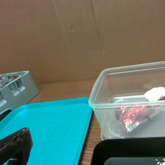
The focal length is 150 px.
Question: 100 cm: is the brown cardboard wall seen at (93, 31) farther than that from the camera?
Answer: no

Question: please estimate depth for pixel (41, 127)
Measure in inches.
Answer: 17.5

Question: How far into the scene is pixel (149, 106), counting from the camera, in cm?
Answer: 24.9

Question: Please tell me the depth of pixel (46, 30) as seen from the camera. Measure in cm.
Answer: 64.0

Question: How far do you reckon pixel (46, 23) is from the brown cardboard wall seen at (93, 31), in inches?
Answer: 7.8

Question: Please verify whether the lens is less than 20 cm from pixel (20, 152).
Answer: yes

